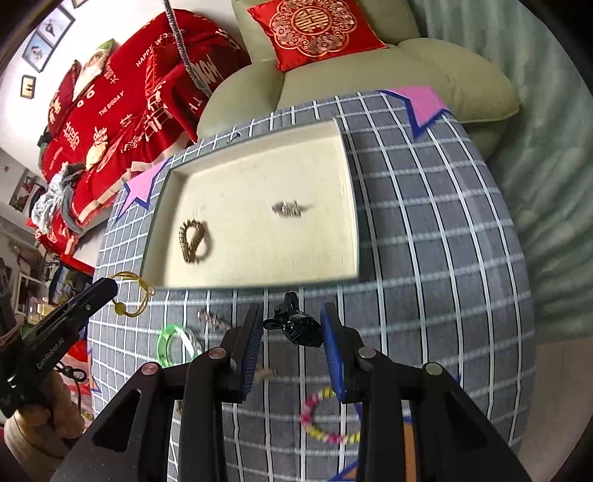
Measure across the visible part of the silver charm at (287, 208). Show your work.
True size ~ 3.5 cm
Opposite edges: (271, 208), (302, 208)
Size in pixels = 302 - 271 = 31 px
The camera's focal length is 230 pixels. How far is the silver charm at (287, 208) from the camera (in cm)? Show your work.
Depth = focal length * true size / size in pixels = 230 * 3.5 / 31 = 26.0 cm
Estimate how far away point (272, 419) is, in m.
0.186
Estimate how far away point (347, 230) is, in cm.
22.9
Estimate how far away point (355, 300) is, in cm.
20.5
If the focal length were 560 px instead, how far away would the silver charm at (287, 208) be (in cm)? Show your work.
Depth = focal length * true size / size in pixels = 560 * 3.5 / 31 = 63.2 cm
